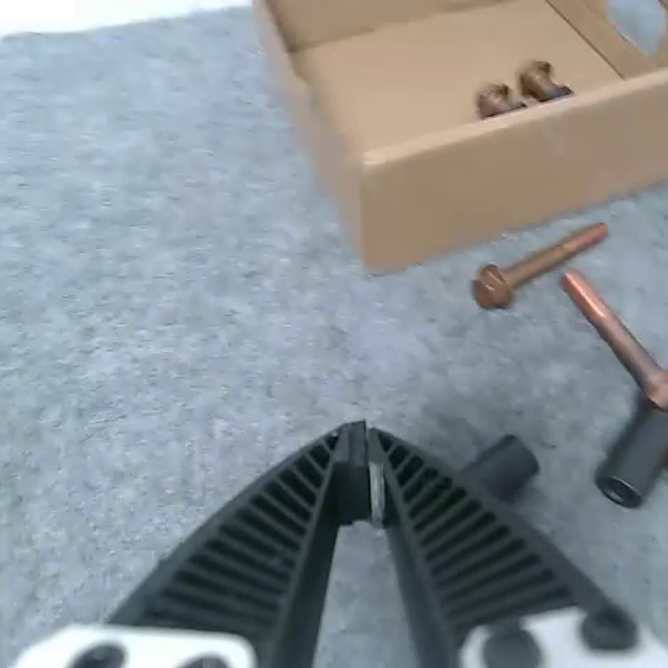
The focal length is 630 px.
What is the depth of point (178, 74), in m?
0.370
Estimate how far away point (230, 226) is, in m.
0.305
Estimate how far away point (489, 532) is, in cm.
9.3
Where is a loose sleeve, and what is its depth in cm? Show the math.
Position in the image: (498, 466)
Opposite edges: (485, 451), (522, 488)
Size in pixels = √((522 − 485)² + (488 − 451)²) = 52 px
True size ≈ 1.8 cm
Depth = focal length × true size / size in pixels = 630 × 1.8 / 52 = 21.8 cm
